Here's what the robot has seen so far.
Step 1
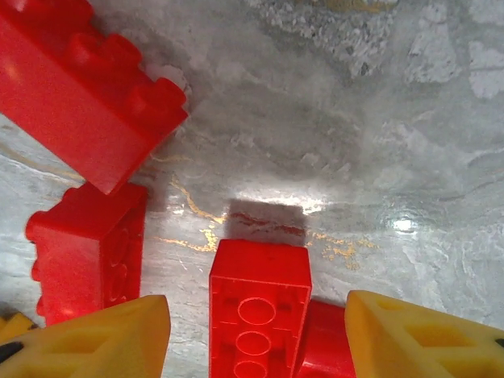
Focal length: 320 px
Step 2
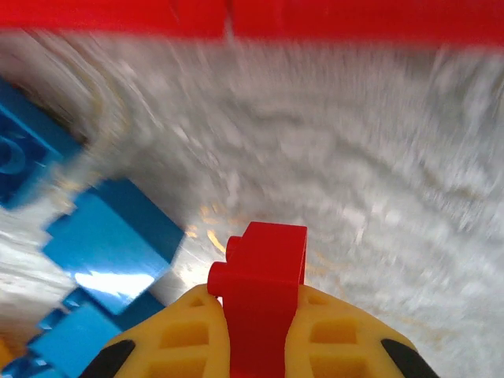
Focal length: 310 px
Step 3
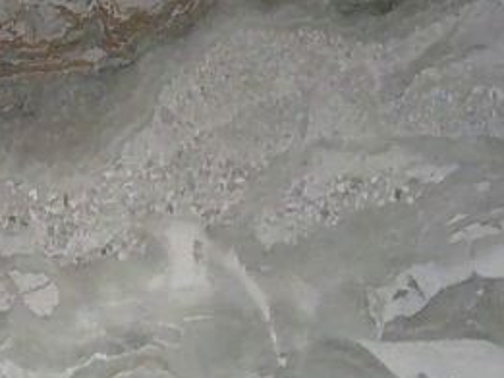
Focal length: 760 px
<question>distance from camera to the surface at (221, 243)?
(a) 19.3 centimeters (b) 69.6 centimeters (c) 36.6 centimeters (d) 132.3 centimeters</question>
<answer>(a)</answer>
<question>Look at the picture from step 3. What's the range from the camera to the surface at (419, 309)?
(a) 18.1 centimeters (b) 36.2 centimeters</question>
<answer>(a)</answer>
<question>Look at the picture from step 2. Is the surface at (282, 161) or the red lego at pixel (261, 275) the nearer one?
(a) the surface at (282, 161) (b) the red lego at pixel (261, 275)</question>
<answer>(b)</answer>
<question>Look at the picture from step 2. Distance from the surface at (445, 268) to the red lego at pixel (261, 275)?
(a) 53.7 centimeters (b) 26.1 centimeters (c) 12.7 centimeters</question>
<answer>(c)</answer>
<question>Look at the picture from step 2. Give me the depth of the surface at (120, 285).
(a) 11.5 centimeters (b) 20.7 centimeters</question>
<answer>(a)</answer>
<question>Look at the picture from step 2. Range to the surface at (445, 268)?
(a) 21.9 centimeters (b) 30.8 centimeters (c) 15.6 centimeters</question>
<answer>(c)</answer>
